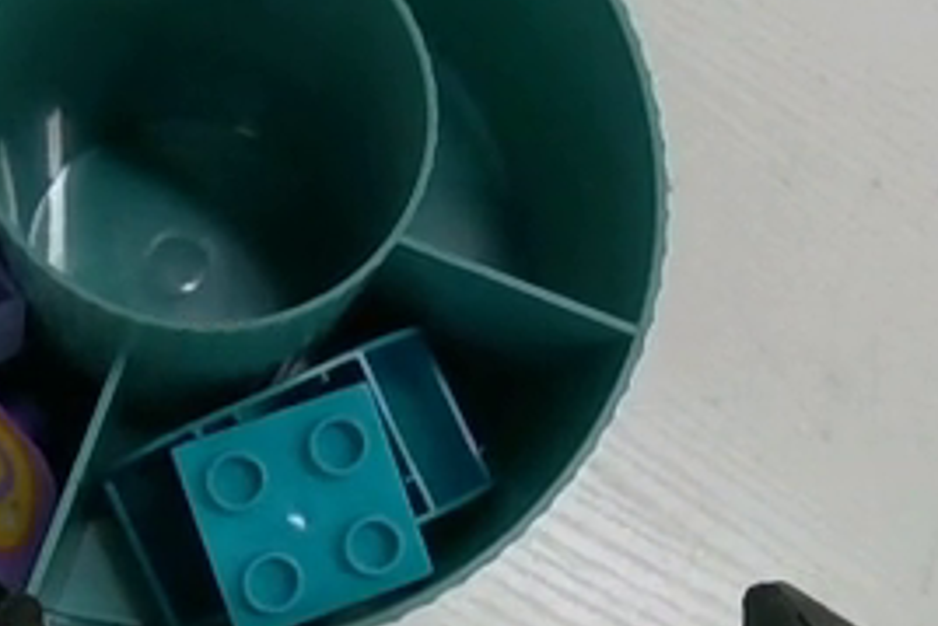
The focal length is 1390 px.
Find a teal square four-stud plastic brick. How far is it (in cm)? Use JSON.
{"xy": [299, 494], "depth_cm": 20.7}
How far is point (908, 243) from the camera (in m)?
0.340
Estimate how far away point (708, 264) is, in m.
0.327
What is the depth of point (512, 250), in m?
0.278
